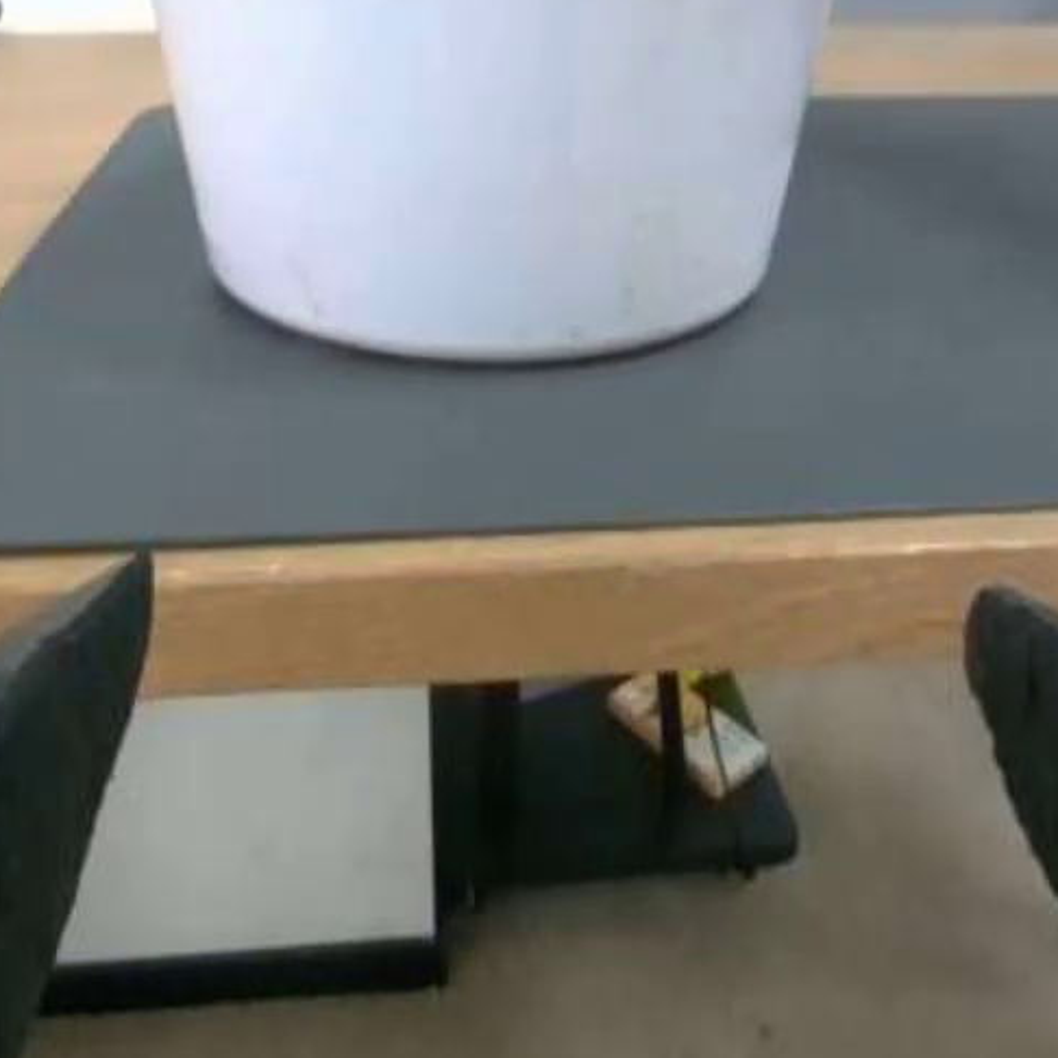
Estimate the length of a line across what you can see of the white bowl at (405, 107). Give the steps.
Physical span ≈ 18.7 cm
Endpoints: (177, 107), (802, 107)
Span in the image = 802 - 177 = 625 px
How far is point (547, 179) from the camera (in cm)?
28.9
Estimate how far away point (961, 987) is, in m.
1.193
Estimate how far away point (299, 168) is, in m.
0.295
